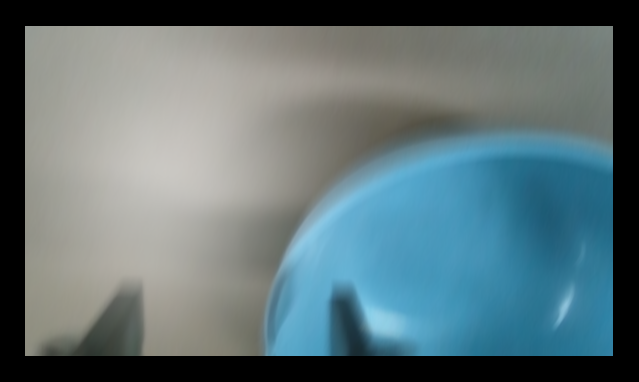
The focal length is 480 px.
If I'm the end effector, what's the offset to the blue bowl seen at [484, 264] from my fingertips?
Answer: Right: 9.9 cm; up: 1.2 cm; forward: 3.0 cm.
